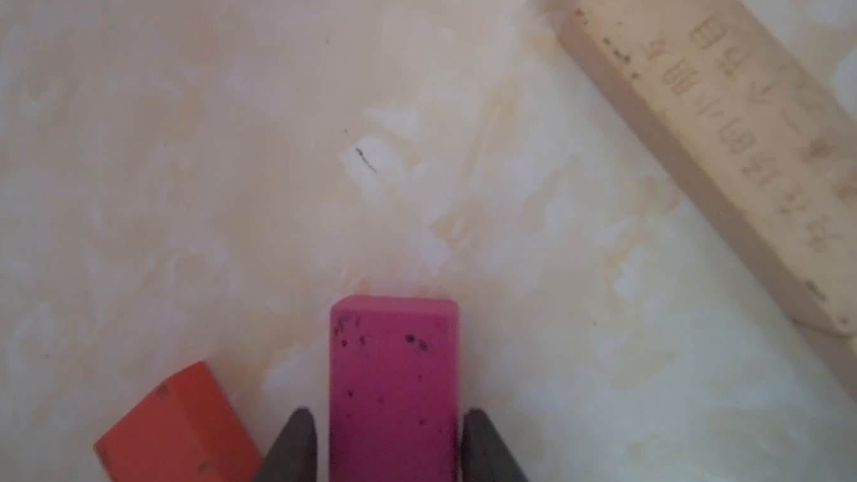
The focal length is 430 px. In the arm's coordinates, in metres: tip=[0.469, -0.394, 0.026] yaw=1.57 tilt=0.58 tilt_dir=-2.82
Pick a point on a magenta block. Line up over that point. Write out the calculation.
Magenta block: at (393, 438)
Where the gripper would land: (388, 429)
Offset right in the picture ≈ 0.003 m
Offset up in the picture ≈ 0.002 m
Picture right, in the arm's axes = (cos(yaw), sin(yaw)) = (cos(1.57), sin(1.57)) = (0.001, 1.000)
Picture up, in the arm's axes = (-sin(yaw), cos(yaw)) = (-1.000, 0.001)
Move = offset right * picture right + offset up * picture up = 0.003 * (0.001, 1.000) + 0.002 * (-1.000, 0.001) = (-0.002, 0.003) m
Goal = tip + move = (0.469, -0.394) + (-0.002, 0.003) = (0.467, -0.391) m
Distance to move = sqrt((-0.002)^2 + 0.003^2) = 0.004 m
Lined up to begin with (within 0.02 m)? 0.004 < 0.02, so yes
